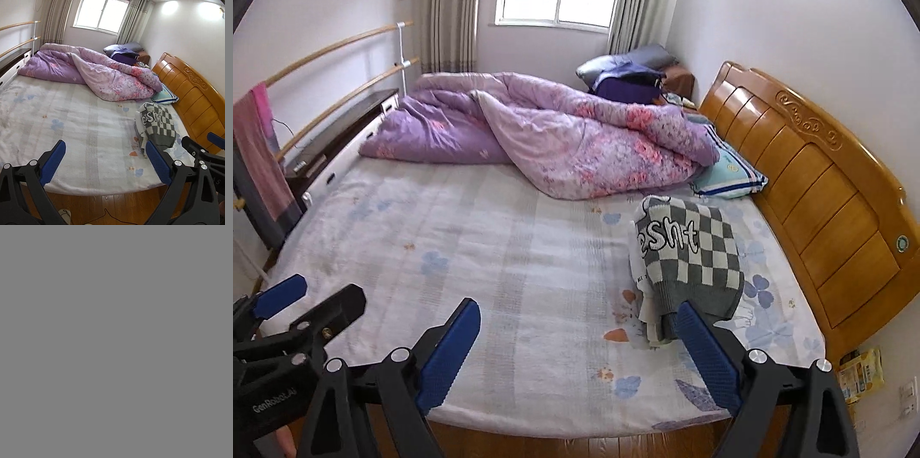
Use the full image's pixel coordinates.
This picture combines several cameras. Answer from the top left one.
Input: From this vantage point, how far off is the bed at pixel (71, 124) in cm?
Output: 59.6 centimeters
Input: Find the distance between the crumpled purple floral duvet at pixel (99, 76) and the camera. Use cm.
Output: 89.3 centimeters
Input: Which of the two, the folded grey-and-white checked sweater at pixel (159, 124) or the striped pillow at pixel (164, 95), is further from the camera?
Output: the striped pillow
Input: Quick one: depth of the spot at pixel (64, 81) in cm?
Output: 84.7 centimeters
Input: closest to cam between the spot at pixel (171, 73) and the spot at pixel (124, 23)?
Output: the spot at pixel (171, 73)
